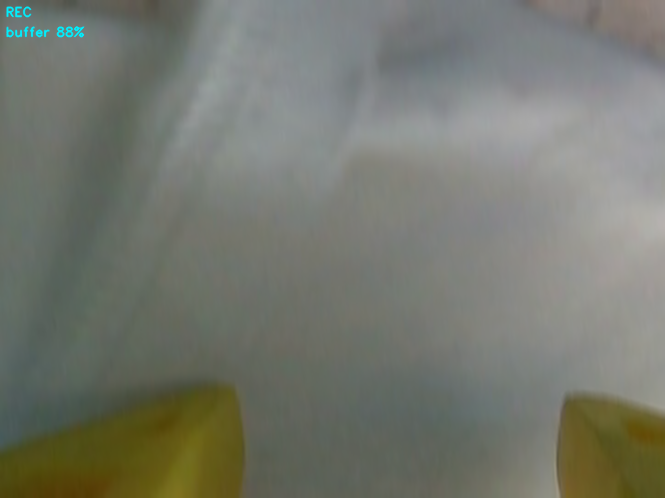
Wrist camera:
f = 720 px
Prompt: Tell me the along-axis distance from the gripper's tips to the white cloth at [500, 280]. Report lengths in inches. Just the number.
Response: 1.3

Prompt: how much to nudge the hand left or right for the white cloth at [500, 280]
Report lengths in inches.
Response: right by 0.7

